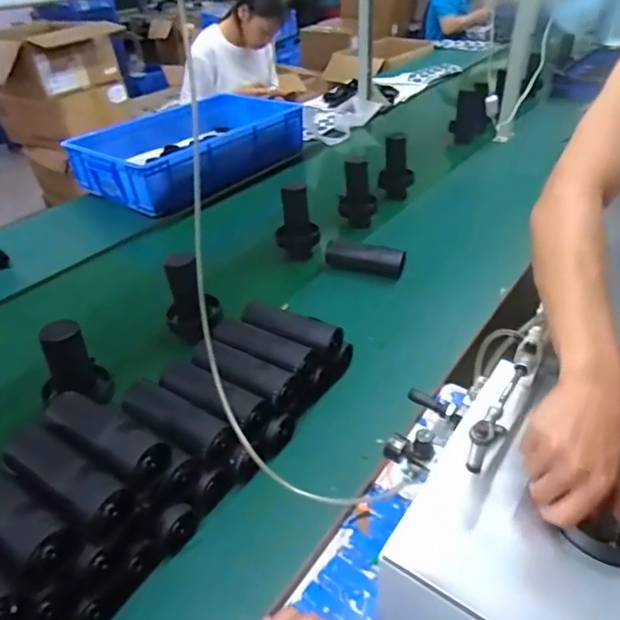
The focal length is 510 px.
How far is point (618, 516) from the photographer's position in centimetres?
45.7

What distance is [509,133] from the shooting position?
167.2cm

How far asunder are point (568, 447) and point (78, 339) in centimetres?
63.1

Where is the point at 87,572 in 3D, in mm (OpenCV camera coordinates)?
(-222, 262, 504)

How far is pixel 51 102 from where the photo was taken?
238.4cm

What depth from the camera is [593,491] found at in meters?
0.417

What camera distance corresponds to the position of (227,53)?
1.905 metres

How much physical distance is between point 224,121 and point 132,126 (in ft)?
1.040

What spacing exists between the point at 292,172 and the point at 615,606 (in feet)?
4.875

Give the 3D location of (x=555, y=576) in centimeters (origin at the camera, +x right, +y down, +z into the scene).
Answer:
(21.6, 23.4, 44.5)

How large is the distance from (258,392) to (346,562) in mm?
232

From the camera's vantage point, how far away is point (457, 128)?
1.755m

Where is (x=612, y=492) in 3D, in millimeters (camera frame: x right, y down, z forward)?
(277, 168, 464)

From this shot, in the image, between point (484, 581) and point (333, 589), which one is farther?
point (333, 589)

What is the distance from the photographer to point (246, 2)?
1868 mm

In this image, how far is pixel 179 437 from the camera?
643mm

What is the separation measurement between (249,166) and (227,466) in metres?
1.157

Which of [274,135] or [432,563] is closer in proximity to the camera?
[432,563]

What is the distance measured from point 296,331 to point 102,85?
2235 mm

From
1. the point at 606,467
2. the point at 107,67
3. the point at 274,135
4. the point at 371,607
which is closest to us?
the point at 606,467

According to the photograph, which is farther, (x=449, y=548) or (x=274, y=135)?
(x=274, y=135)

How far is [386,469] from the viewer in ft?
2.293

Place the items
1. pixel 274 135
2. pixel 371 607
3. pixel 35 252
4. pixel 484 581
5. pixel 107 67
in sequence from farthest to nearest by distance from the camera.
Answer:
pixel 107 67 → pixel 274 135 → pixel 35 252 → pixel 371 607 → pixel 484 581
